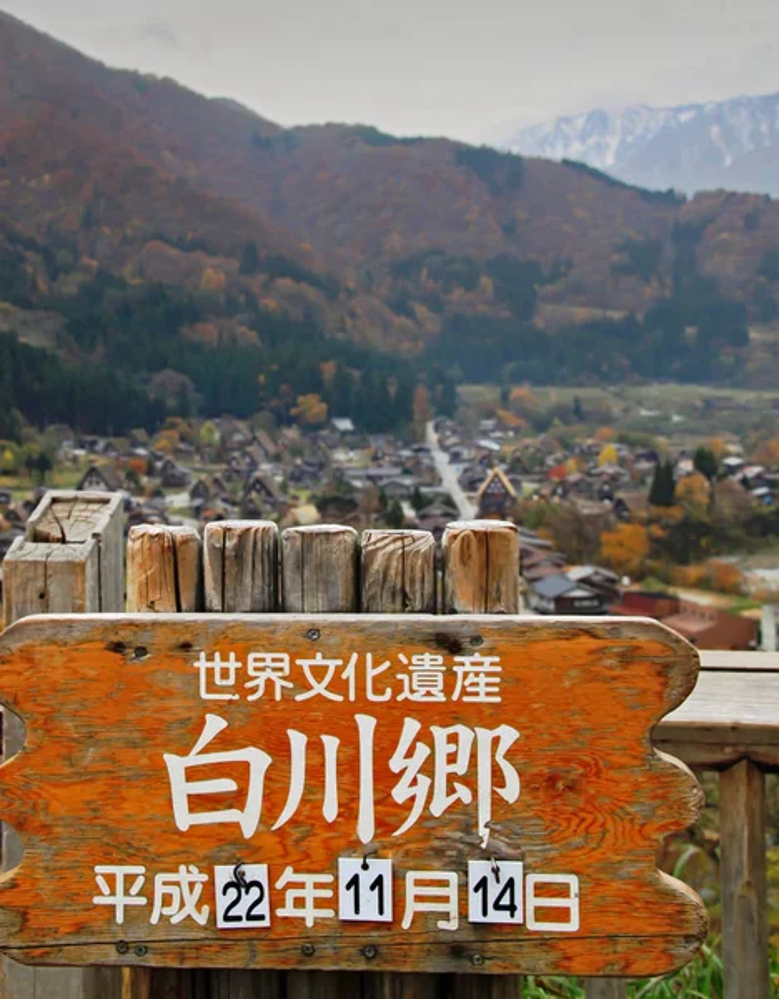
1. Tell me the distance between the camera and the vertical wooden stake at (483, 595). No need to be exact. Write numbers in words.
two hundred six centimetres
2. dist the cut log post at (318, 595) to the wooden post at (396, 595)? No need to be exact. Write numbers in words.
ten centimetres
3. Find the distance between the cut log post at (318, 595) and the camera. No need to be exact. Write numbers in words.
two hundred eight centimetres
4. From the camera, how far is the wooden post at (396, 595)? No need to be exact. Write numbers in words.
two hundred seven centimetres
